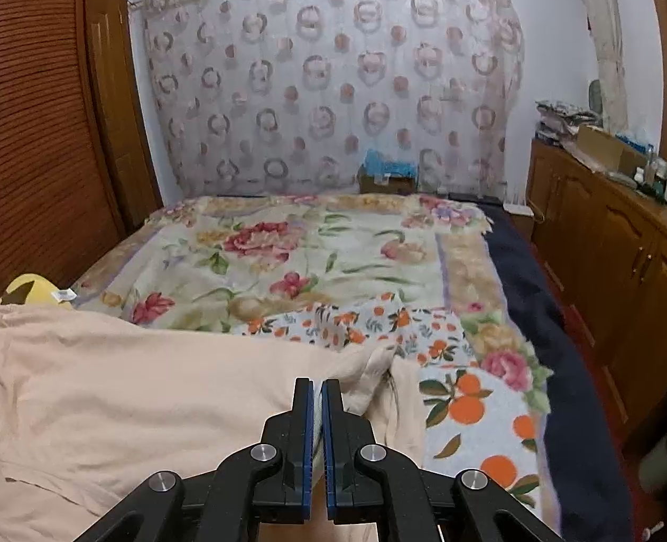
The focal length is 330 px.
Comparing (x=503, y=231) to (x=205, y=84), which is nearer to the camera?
(x=503, y=231)

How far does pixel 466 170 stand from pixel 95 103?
5.983ft

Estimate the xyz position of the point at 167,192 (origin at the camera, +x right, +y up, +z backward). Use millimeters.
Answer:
(-1116, 562, -1999)

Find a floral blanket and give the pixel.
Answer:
(308, 262)

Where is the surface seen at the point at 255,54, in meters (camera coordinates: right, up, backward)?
(-0.414, 1.228, -1.521)

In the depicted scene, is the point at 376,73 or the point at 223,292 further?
the point at 376,73

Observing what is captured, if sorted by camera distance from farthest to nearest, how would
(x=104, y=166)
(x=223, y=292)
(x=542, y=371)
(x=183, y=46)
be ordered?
(x=183, y=46) → (x=104, y=166) → (x=223, y=292) → (x=542, y=371)

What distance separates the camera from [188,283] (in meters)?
0.864

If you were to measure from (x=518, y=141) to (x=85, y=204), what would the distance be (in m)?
2.116

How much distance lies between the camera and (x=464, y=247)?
966 mm

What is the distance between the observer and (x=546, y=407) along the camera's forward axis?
47.0 centimetres

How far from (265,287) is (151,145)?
1637 millimetres

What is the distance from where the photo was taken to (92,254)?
3.213 feet

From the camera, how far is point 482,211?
1171mm

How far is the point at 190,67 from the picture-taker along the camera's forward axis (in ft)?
5.133

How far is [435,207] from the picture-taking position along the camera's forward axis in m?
1.175

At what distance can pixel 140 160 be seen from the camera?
1.690 meters

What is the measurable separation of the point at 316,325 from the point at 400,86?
148.8cm
